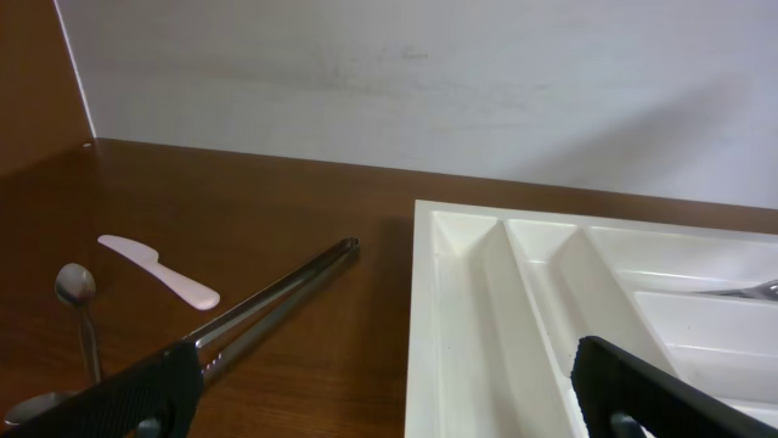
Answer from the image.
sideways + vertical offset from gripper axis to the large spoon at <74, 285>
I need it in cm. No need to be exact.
26 cm to the left; 12 cm down.
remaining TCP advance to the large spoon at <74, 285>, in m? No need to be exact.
About 0.20 m.
